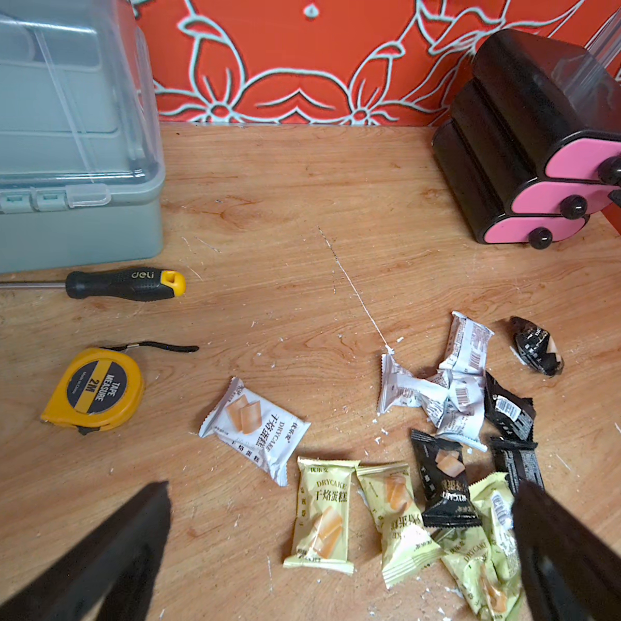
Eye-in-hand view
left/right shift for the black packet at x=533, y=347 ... Right 24 cm
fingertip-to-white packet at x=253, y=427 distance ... 22 cm
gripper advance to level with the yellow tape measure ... 15 cm
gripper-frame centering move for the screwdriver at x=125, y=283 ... Left 20 cm, then down 4 cm
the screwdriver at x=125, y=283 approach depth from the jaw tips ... 23 cm
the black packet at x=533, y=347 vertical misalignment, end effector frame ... Down 15 cm
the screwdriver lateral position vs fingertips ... Left 20 cm
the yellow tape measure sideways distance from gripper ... Left 19 cm
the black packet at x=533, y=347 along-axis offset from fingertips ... 29 cm
